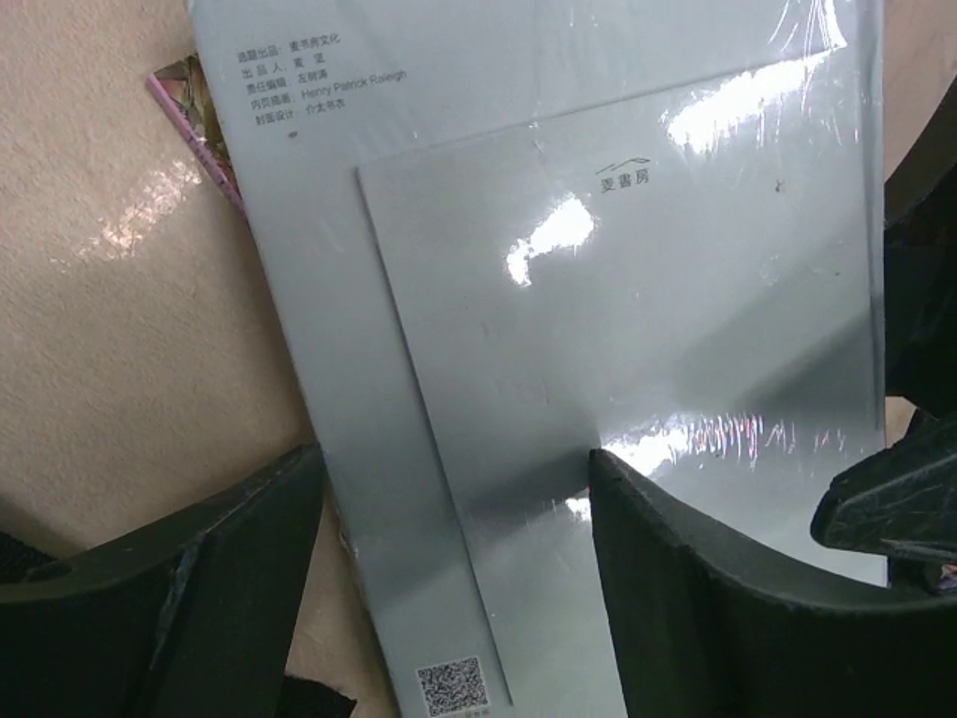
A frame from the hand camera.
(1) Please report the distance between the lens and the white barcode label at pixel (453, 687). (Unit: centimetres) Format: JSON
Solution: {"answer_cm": 16.6}
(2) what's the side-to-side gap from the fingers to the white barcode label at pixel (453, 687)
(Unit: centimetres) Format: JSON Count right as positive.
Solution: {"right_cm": -0.2}
